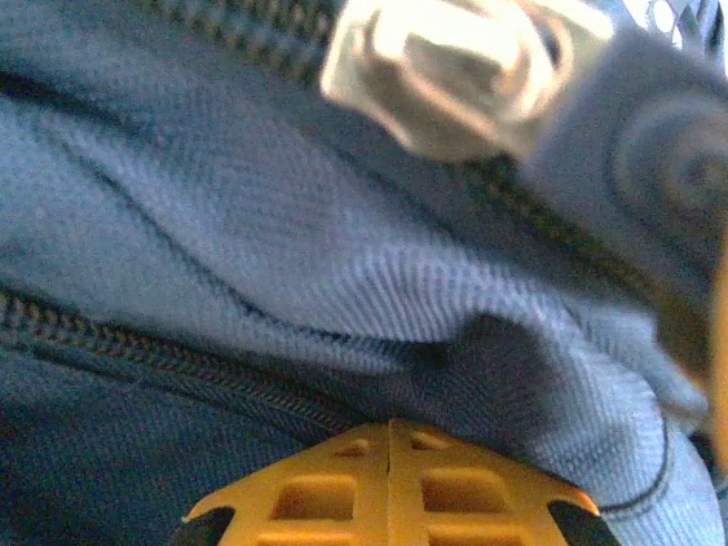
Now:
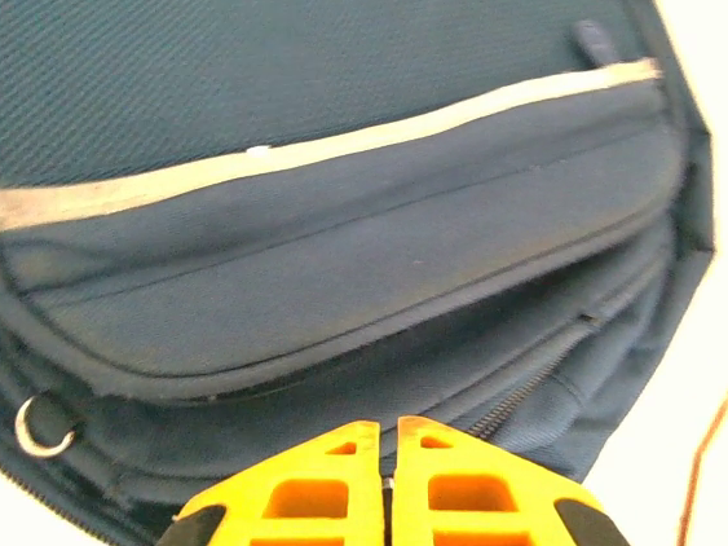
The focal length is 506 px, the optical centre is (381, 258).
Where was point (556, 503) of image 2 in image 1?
on the gripper
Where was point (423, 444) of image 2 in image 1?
on the gripper
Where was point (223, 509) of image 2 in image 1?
on the gripper
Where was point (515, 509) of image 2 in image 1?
on the gripper
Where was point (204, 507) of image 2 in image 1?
on the gripper
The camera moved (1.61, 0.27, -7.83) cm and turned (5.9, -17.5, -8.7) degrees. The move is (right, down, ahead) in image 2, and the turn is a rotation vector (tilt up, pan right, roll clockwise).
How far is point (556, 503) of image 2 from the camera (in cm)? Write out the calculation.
In image 1: it moves with the camera, so can't triangulate
Depth ~ 6.2 cm
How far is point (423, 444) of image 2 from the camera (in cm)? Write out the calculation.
In image 1: it moves with the camera, so can't triangulate
Depth ~ 8.1 cm
